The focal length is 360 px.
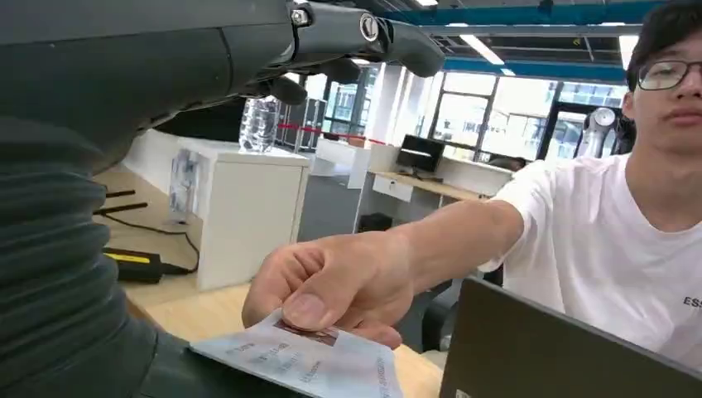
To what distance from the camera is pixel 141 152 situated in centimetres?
116.7

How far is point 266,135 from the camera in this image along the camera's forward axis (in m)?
0.644

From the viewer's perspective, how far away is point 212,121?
2.242 feet
